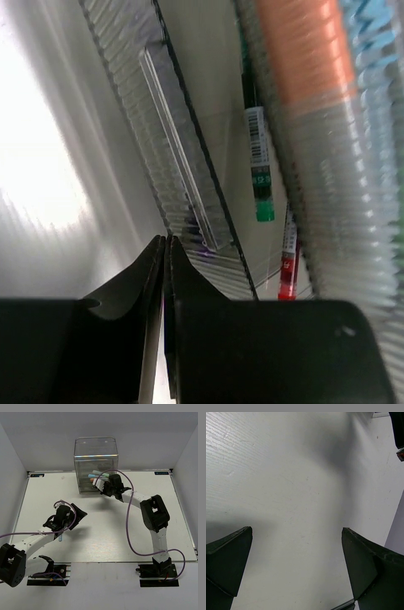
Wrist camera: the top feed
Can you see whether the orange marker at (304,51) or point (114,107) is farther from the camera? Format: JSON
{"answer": "point (114,107)"}

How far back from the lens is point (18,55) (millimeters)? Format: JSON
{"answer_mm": 170}

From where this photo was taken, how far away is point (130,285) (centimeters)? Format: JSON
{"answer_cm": 8.8}

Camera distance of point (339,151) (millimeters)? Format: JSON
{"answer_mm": 103}

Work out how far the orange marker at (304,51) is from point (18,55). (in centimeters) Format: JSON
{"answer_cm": 15.0}

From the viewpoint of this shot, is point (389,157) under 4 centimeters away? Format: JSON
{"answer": false}

